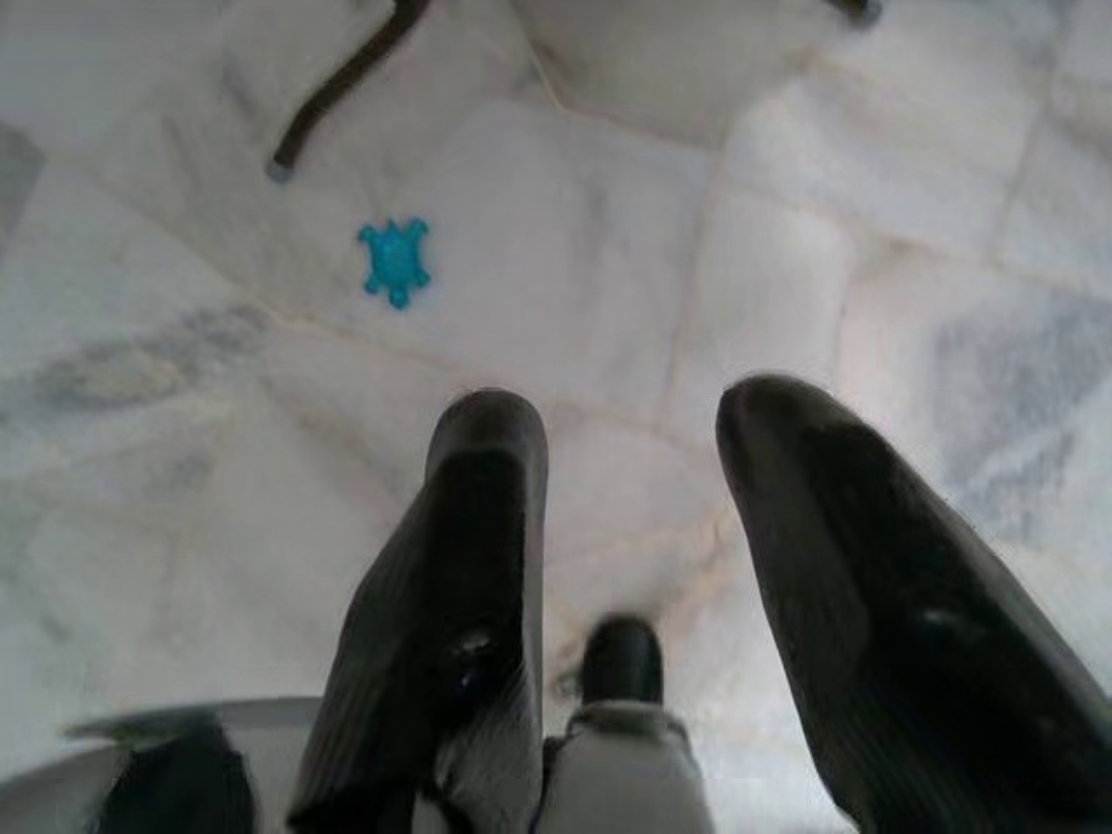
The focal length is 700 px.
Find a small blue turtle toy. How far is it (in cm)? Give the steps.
Position in the image: (395, 247)
Edges: (393, 221), (396, 308)
Span in the image = sqrt((396 - 393)**2 + (308 - 221)**2) = 87 px
Physical span ~ 8.5 cm
Depth = focal length * physical span / span in the image = 700 * 8.5 / 87 = 68.4 cm
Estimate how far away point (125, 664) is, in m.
0.654
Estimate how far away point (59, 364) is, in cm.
70.6
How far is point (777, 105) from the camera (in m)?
0.682
